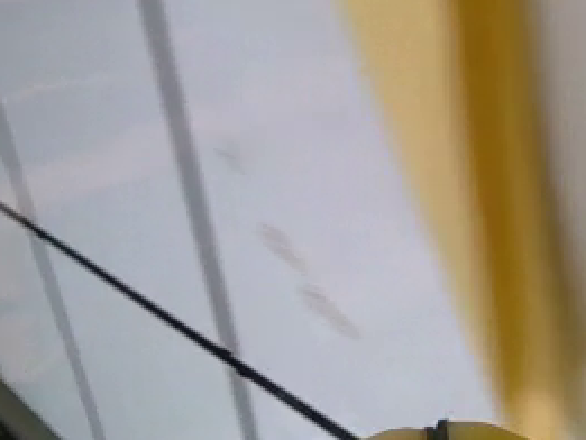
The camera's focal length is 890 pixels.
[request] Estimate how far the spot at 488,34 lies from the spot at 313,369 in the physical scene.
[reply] They're about 8.4 centimetres apart.
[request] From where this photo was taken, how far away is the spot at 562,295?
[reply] 10.1 centimetres, roughly.
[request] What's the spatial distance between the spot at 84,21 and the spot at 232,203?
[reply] I'd say 5.0 centimetres.
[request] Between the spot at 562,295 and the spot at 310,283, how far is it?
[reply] Close to 5.5 centimetres.
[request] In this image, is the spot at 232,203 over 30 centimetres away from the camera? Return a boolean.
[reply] False
